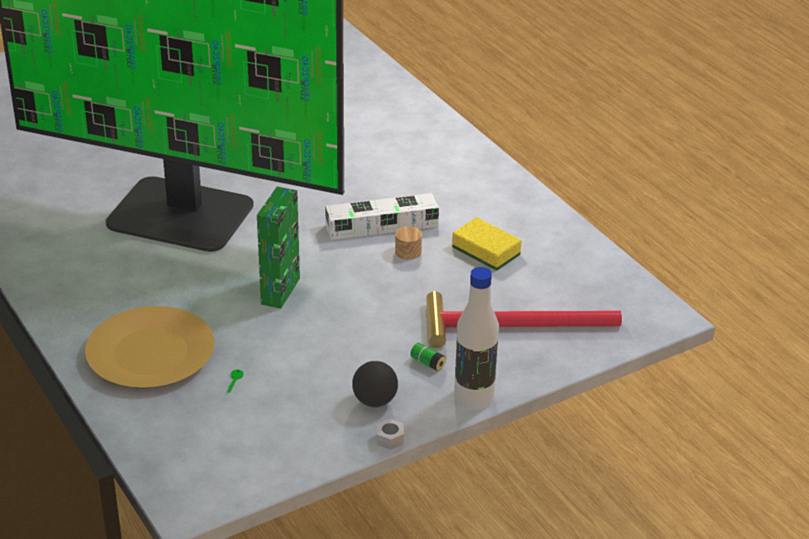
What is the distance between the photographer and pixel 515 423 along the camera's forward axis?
326.2 centimetres

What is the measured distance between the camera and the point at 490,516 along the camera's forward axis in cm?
304.3

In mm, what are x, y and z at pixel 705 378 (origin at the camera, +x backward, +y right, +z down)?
(-3388, 655, 237)

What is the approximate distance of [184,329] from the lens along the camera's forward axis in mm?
2433

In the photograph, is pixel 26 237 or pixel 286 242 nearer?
pixel 286 242

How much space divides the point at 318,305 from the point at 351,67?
2.550ft

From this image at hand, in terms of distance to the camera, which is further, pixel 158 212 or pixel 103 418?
pixel 158 212

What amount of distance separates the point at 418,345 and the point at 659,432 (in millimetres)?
1026

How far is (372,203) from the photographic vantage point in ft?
8.748

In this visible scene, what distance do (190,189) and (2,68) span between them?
0.665m

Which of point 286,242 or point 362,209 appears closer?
point 286,242

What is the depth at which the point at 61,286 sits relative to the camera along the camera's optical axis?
2.530m

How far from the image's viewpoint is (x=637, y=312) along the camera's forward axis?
2.501m

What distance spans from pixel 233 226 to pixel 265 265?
0.229m

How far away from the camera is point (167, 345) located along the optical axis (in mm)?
2408

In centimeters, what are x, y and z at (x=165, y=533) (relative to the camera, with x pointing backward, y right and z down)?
(-209.6, -32.1, 35.5)

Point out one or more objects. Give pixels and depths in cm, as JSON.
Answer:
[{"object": "monitor", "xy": [185, 98], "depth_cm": 254.5}, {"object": "battery", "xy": [428, 356], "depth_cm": 236.9}]

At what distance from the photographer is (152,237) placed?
8.641 feet
